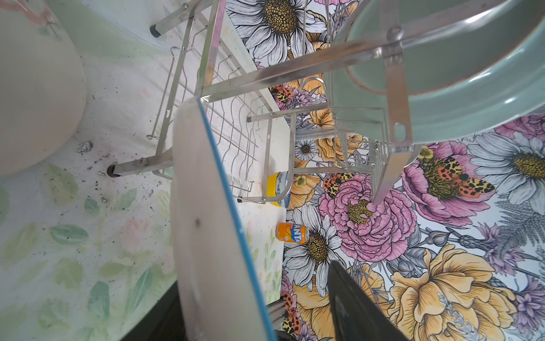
Is the target, the dish rack at [230, 88], left or right of where the fingers are?
left
Tell me how much farther the gripper must advance to line up with the dish rack at [230, 88]. Answer in m. Leave out the unit.
0.138
For the dish rack at [230, 88], give the up-or-down offset from the gripper's boresight in the wrist image. Answer in m. Leave out the unit. Use signs: + is up.
+0.066
